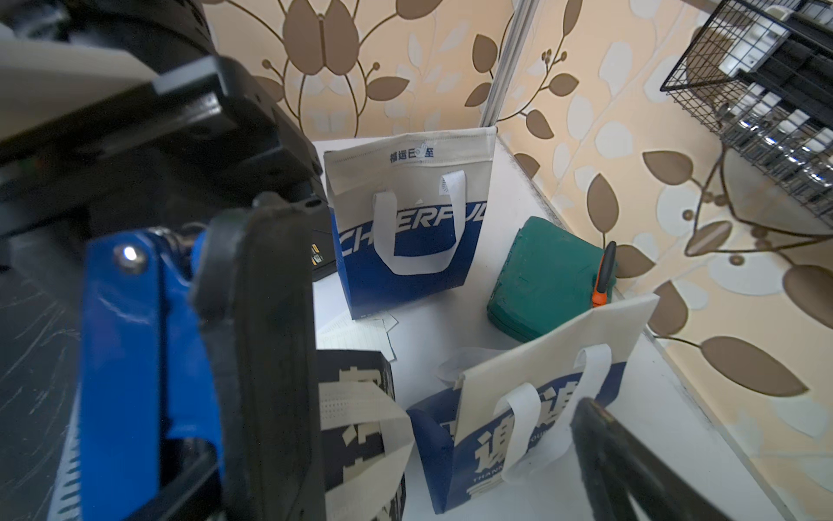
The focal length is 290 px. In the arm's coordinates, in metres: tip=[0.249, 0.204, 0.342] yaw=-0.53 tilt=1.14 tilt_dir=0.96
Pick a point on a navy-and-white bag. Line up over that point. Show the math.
Navy-and-white bag: at (409, 183)
Spot straight below the gripper: (376, 478)
Error right in the picture ~ 0.000 m
Error up in the picture ~ 0.240 m
Picture right, in the arm's axes = (cos(yaw), sin(yaw)) = (cos(-0.53), sin(-0.53)) = (0.863, -0.506)
Picture up, in the arm's axes = (-sin(yaw), cos(yaw)) = (0.506, 0.863)
Move = error right * picture right + error up * picture up = 0.000 * (0.863, -0.506) + 0.240 * (0.506, 0.863) = (0.121, 0.207) m
New position = tip + move = (0.249, 0.204) + (0.121, 0.207) = (0.370, 0.411) m
Length of the move = sqrt(0.121**2 + 0.207**2) = 0.240 m
Lined up already (within 0.02 m)? 0.240 >= 0.02, so no
